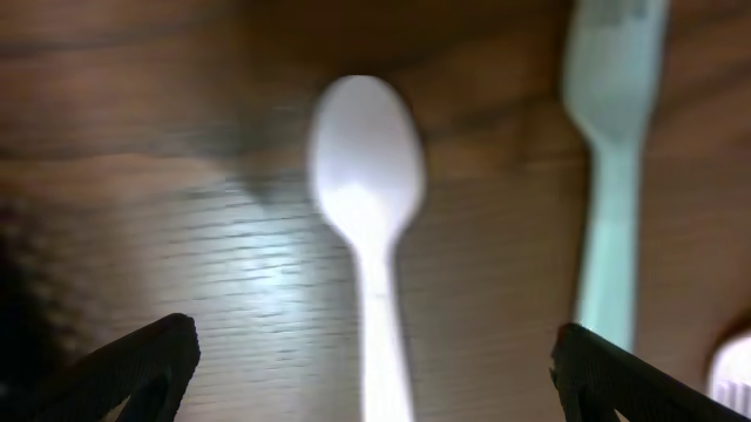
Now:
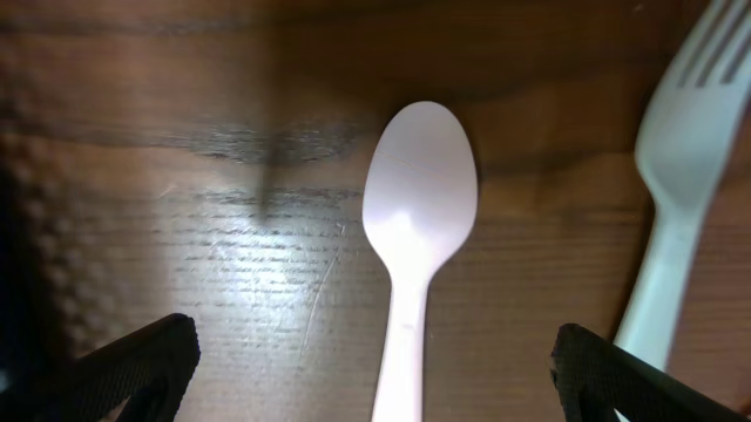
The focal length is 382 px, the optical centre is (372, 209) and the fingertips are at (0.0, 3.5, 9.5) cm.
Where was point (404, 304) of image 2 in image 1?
[372, 275]
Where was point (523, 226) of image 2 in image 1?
[471, 185]
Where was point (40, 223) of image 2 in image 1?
[16, 242]
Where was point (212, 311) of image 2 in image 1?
[192, 305]
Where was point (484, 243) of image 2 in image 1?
[437, 206]
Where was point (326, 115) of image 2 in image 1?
[277, 101]
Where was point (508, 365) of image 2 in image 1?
[483, 323]
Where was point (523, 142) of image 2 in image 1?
[457, 102]
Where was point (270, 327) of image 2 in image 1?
[251, 314]
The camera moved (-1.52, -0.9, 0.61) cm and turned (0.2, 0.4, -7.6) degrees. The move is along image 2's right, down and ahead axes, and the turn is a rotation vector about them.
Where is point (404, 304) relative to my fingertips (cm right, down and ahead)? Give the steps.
Same point in image 1: (372, 275)
Lens distortion: small
With the camera's turn undone = (372, 275) rotated by (-0.2, -0.4, 7.6) degrees = (361, 276)
Parallax in x = 361 − 404 = -43 px
Pixels from centre = 361 − 372 = -11 px
Depth = (focal length × move right − pixels from centre × move ahead) / parallax = (382 × (-1.52) − (-11) × 0.61) / (-43) = (-580.64 − (-6.71)) / (-43) = -573.93 / (-43) = 13.3 cm
Right of the camera = (x − centre x) × depth / focal length = (404 − 372) × 13.3 / 382 = 1.1 cm
Down from the camera = (y − centre y) × depth / focal length = (304 − 209) × 13.3 / 382 = 3.3 cm
Offset = (right, down, depth) − fingertips = (1.1, 3.3, 13.3) − (0.0, 3.5, 9.5) = (1.1, -0.2, 3.8) cm
Between the fingers? no
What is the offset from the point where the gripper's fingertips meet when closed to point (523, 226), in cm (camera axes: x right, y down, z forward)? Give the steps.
Same point in image 1: (471, 185)
Lens distortion: small
With the camera's turn undone = (471, 185) rotated by (-0.2, -0.4, 7.6) degrees = (470, 199)
Parallax in x = 470 − 523 = -53 px
Pixels from centre = 470 − 372 = 98 px
Depth = (focal length × move right − pixels from centre × move ahead) / parallax = (382 × (-1.52) − 98 × 0.61) / (-53) = (-580.64 − 59.78) / (-53) = -640.42 / (-53) = 12.1 cm
Right of the camera = (x − centre x) × depth / focal length = (523 − 372) × 12.1 / 382 = 4.8 cm
Down from the camera = (y − centre y) × depth / focal length = (226 − 209) × 12.1 / 382 = 0.5 cm
Offset = (right, down, depth) − fingertips = (4.8, 0.5, 12.1) − (0.0, 3.5, 9.5) = (4.8, -3.0, 2.6) cm
Between the fingers? no
